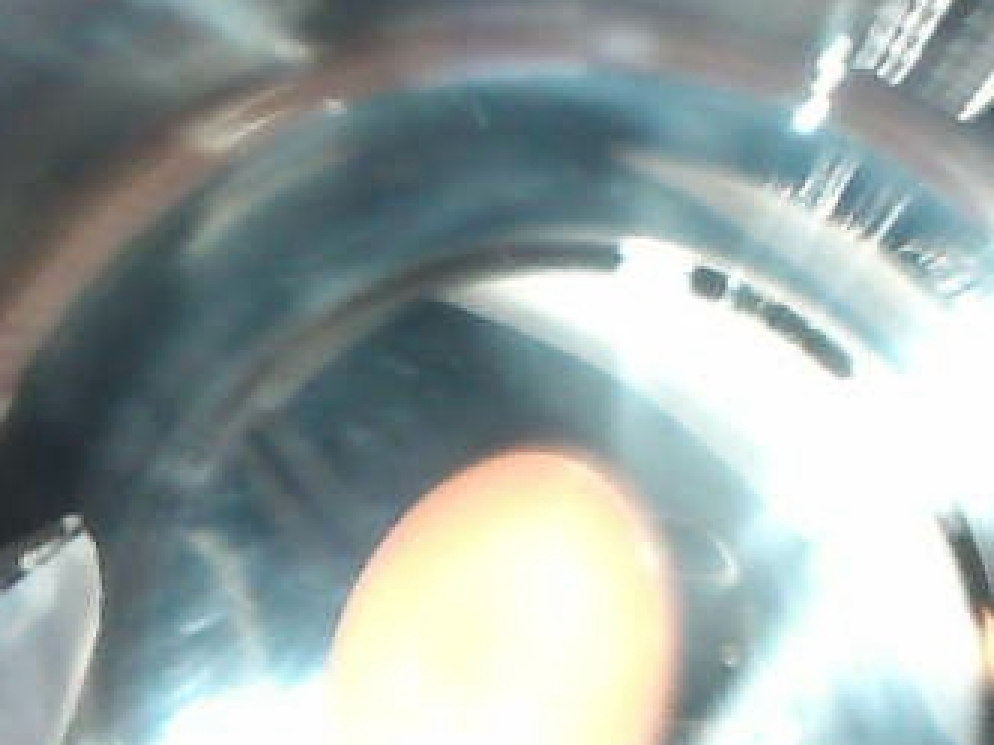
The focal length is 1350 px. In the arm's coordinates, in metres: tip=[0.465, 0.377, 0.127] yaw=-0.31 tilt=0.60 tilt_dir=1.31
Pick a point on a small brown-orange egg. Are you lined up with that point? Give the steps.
Small brown-orange egg: pixel (507, 629)
Going straight down, the gripper lands at: (595, 576)
Offset right in the image ≈ -0.012 m
Offset up in the image ≈ -0.007 m
Image right, in the arm's axes = (cos(yaw), sin(yaw)) = (cos(-0.31), sin(-0.31)) = (0.952, -0.305)
Image up, in the arm's axes = (-sin(yaw), cos(yaw)) = (0.305, 0.952)
Move = offset right · image right + offset up · image up = -0.012 · (0.952, -0.305) + (-0.007) · (0.305, 0.952) = (-0.014, -0.003) m
New position = tip + move = (0.465, 0.377) + (-0.014, -0.003) = (0.451, 0.374) m
Distance to move = √((-0.014)² + (-0.003)²) = 0.014 m
Lined up (within 0.02 m)? 0.014 < 0.02, so yes
